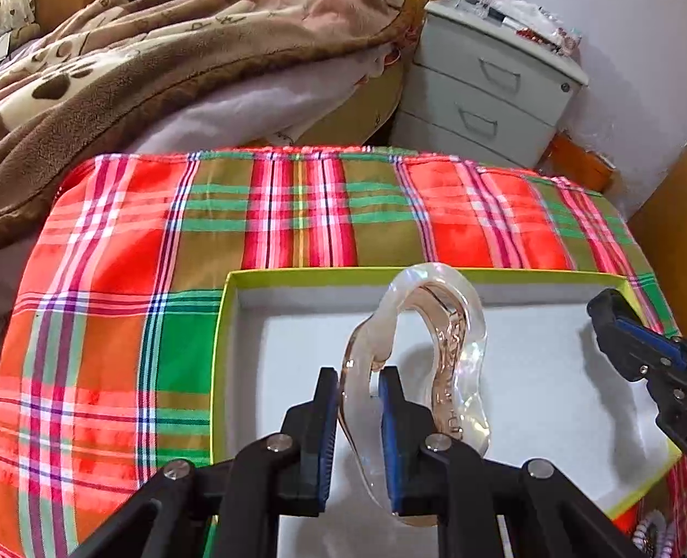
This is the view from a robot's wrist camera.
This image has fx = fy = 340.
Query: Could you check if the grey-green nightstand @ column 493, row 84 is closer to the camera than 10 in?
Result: nope
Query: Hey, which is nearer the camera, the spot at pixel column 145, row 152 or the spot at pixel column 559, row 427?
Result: the spot at pixel column 559, row 427
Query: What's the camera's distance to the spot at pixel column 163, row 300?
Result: 6.6 in
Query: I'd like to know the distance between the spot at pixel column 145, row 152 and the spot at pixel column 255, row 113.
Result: 5.8 in
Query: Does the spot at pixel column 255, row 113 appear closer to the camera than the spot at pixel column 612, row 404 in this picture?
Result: nope
